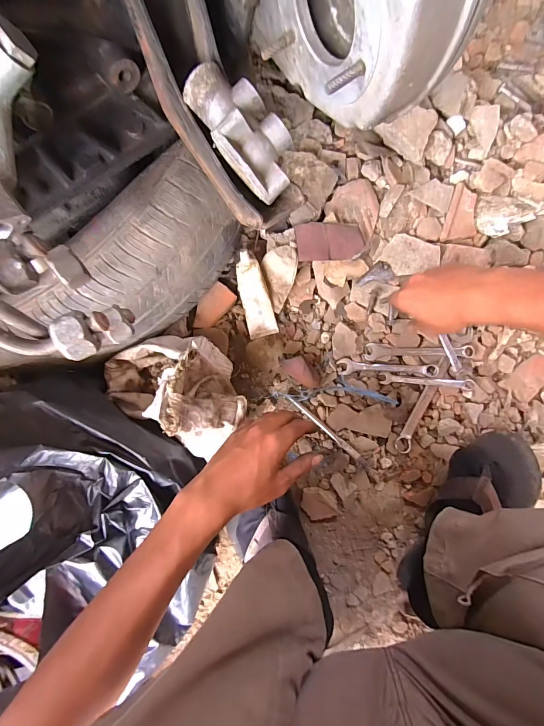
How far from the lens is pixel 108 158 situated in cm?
39.2

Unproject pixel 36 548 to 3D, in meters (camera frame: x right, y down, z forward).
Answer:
(-0.241, 0.189, 0.353)

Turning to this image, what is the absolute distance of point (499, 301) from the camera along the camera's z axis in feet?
1.026

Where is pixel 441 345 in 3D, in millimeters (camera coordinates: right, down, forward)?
(249, -26, 506)

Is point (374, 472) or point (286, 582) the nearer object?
point (286, 582)

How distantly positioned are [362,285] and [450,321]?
0.633 feet

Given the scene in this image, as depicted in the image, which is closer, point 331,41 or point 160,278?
point 331,41

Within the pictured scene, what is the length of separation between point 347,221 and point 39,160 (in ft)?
1.306

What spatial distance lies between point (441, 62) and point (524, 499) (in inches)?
20.47

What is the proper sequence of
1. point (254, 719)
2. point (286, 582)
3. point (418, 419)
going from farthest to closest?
point (418, 419), point (286, 582), point (254, 719)

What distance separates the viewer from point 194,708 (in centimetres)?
21.5

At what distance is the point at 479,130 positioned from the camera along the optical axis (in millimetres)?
508

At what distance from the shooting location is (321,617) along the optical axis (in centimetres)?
41.9

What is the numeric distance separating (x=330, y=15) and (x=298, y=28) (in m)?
0.036

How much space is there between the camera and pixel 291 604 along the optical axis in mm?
374

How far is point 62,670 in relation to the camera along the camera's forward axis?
0.255 meters

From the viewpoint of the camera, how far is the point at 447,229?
51.8 centimetres

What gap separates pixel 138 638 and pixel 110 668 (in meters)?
0.024

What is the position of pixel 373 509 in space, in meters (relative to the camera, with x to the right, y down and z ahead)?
(0.152, 0.220, 0.519)

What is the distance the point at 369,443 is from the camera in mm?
524

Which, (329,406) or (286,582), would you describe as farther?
(329,406)

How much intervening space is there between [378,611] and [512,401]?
0.377 meters

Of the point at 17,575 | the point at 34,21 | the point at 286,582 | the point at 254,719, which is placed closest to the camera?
the point at 254,719
